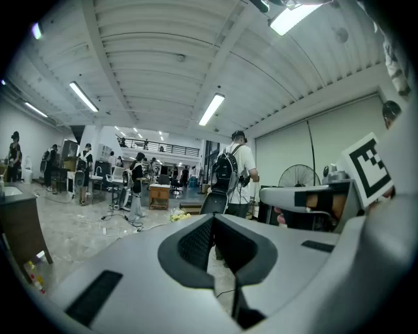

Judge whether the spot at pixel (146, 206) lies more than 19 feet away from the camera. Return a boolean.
false

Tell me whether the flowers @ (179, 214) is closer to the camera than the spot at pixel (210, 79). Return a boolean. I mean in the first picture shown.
true

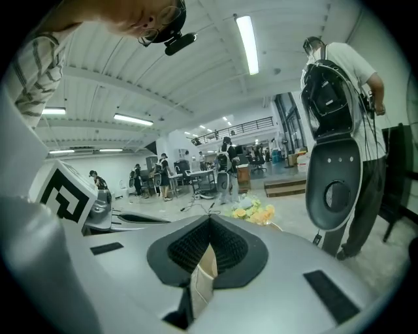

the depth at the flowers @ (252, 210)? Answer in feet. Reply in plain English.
Close to 1.4 feet.

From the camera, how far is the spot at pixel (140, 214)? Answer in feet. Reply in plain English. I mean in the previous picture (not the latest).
It's roughly 6.4 feet from the lens.

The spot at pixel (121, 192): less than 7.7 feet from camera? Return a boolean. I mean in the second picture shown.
false

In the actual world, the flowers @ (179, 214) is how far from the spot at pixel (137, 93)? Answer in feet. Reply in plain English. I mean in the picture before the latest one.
It comes to 8.6 feet.

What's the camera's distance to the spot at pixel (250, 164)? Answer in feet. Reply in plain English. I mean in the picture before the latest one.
That's 3.3 feet.

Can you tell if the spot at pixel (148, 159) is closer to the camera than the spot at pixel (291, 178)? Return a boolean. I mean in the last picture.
false

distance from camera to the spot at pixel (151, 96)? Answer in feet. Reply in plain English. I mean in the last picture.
It's roughly 5.8 feet from the lens.

